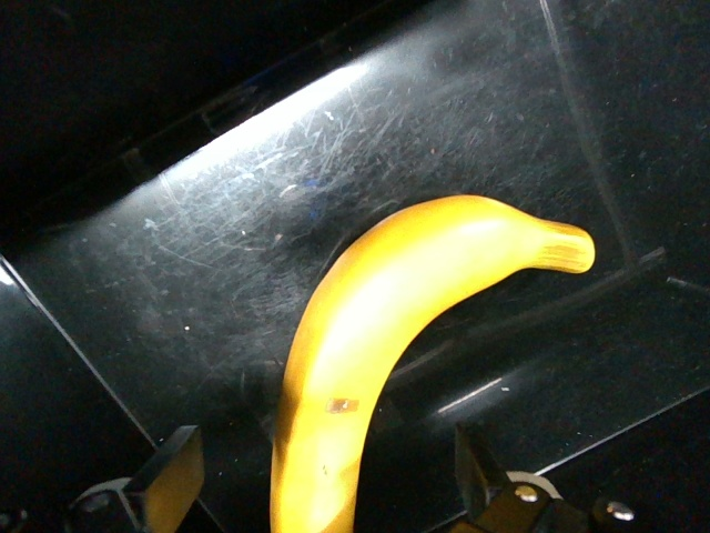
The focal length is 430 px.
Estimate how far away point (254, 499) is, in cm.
20.2
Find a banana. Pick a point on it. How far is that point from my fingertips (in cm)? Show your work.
Where the fingertips would meet: pixel (331, 434), depth ≈ 16.4 cm
Banana: pixel (399, 289), depth ≈ 14.5 cm
Ahead = object depth − fingertip depth = 14.5 − 16.4 = -1.9 cm
Right of the fingertips ≈ 2.4 cm
Down from the fingertips ≈ -5.6 cm
Total distance = √(ahead² + right² + down²) = √((-1.9)² + 2.4² + (-5.6)²) = 6.4 cm
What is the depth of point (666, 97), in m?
0.171
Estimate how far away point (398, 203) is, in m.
0.173
